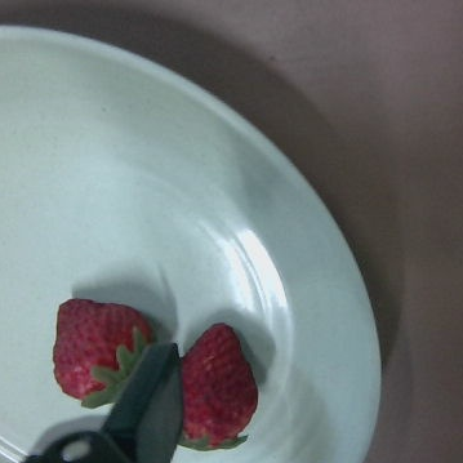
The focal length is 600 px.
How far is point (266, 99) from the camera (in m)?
0.171
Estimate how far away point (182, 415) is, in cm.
14.6
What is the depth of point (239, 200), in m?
0.180
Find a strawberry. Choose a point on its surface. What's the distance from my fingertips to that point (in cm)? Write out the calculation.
Where the fingertips would meet: at (360, 360), depth ≈ 15.9 cm
Strawberry: at (217, 374), depth ≈ 18.6 cm
Ahead = object depth - fingertip depth = 18.6 - 15.9 = 2.7 cm
Right of the fingertips ≈ -4.2 cm
Down from the fingertips ≈ 1.1 cm
Distance = √(ahead² + right² + down²) = √(2.7² + (-4.2)² + 1.1²) = 5.1 cm
